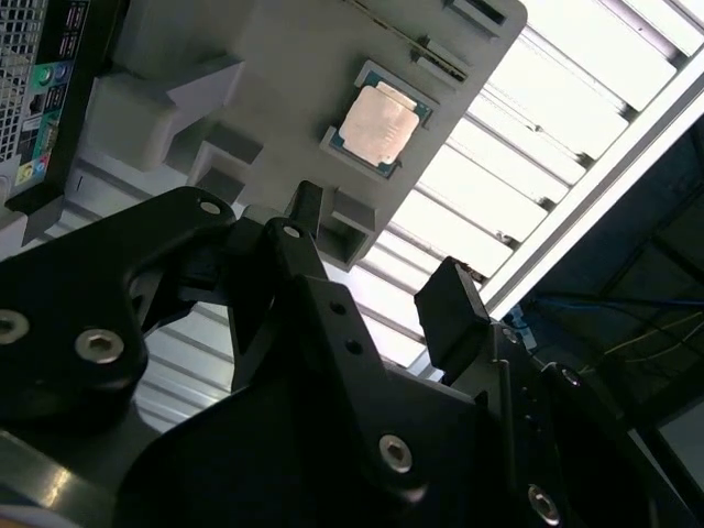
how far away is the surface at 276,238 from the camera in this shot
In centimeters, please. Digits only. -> 10.5
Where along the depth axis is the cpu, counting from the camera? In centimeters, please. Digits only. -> 28.5
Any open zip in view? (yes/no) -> no
